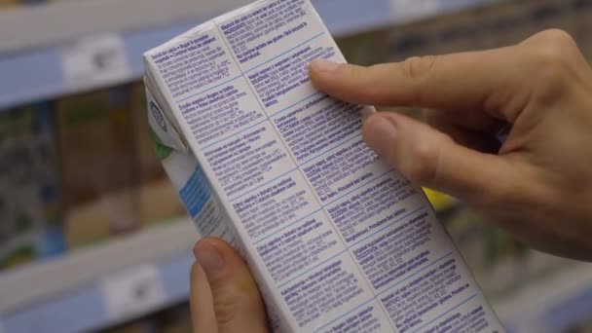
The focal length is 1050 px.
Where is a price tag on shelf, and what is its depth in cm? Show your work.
Location: (94, 61)
Opposite edges: (63, 69), (126, 54)
Apparent size = sqrt((126 - 63)**2 + (69 - 54)**2) = 65 px
Real size ~ 7.0 cm
Depth = focal length * real size / apparent size = 1050 * 7.0 / 65 = 113.1 cm
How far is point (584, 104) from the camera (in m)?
0.792
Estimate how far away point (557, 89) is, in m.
0.786
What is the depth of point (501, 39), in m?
1.656
